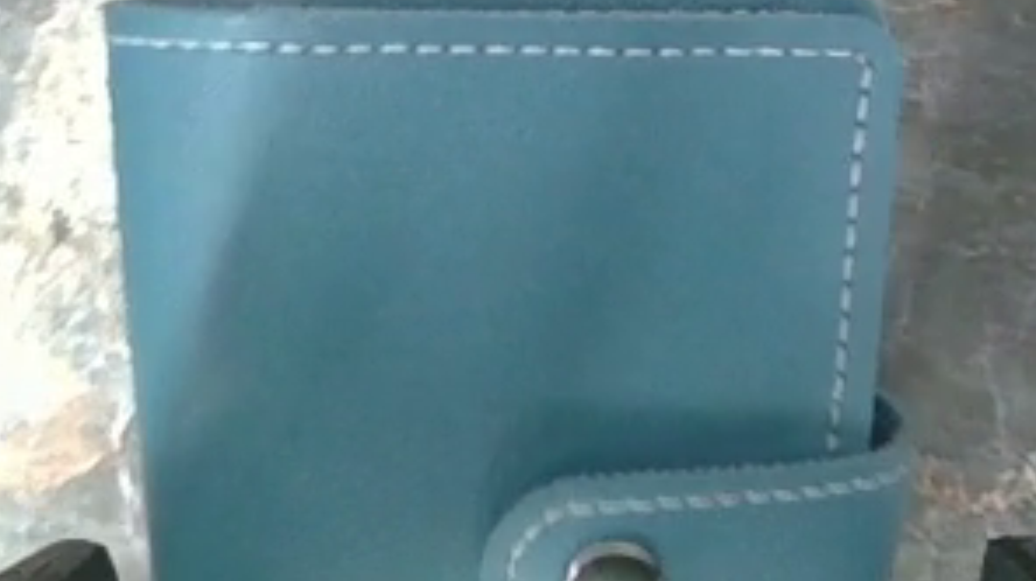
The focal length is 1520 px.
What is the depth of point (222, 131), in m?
0.134
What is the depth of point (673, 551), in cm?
14.2
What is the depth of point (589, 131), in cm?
13.4
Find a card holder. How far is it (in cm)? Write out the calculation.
Location: (519, 428)
Endpoints: (147, 506), (909, 486)
Apparent size = sqrt((909 - 147)^2 + (506 - 486)^2) = 762 px
Actual size: about 7.4 cm
Distance = focal length * actual size / apparent size = 1520 * 7.4 / 762 = 14.8 cm
